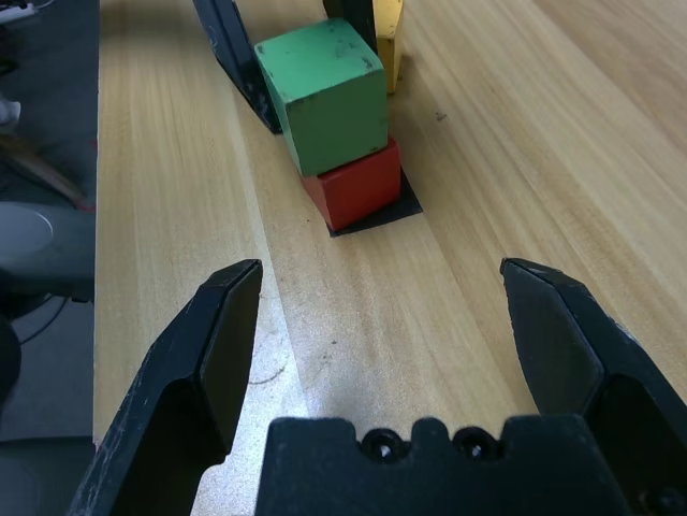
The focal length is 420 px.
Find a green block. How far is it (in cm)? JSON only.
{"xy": [325, 77], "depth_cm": 15.2}
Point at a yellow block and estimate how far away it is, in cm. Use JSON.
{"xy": [390, 43], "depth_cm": 23.1}
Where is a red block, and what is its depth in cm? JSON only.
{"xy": [361, 187], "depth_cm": 19.6}
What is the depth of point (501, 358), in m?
0.17
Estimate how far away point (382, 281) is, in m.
0.20
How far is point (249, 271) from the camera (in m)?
0.11
